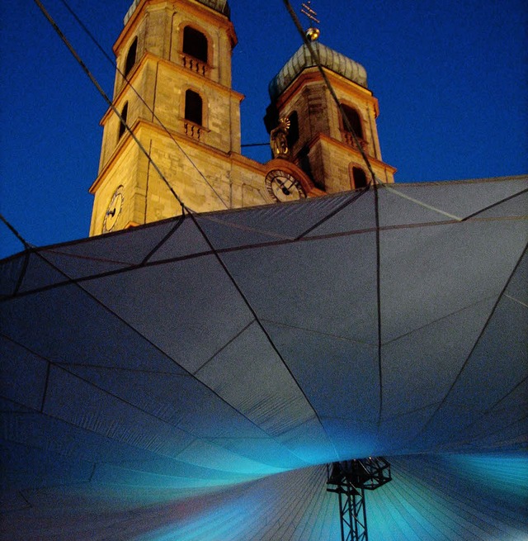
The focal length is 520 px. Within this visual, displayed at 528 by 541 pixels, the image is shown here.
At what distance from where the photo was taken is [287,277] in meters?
4.98

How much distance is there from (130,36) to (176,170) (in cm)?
924

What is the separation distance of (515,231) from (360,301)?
152cm

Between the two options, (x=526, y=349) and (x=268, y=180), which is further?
(x=268, y=180)

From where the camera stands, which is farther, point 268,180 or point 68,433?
point 268,180

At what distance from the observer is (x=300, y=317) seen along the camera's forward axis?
5250 millimetres

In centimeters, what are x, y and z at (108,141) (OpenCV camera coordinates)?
(-593, -491, 1981)

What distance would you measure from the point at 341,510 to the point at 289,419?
8.13 metres

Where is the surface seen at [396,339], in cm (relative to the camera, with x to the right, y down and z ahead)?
(139, 73, 544)

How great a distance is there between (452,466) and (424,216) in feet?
28.6

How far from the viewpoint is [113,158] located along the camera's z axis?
56.9 feet

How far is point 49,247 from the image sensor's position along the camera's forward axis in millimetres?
4652

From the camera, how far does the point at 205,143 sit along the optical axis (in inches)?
674

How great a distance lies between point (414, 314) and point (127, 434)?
383 centimetres

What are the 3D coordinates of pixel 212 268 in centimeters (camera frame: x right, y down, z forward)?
(-48, -2, 487)

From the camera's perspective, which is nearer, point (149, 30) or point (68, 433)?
point (68, 433)

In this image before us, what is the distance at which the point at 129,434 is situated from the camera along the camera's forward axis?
6.53 metres

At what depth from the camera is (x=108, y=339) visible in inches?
212

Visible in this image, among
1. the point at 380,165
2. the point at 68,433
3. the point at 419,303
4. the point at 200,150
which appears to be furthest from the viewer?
the point at 380,165

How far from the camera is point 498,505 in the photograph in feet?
37.9

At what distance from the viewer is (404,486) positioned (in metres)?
13.5

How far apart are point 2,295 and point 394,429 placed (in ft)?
17.6

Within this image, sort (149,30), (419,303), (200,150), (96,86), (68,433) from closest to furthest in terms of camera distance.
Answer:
(96,86), (419,303), (68,433), (200,150), (149,30)
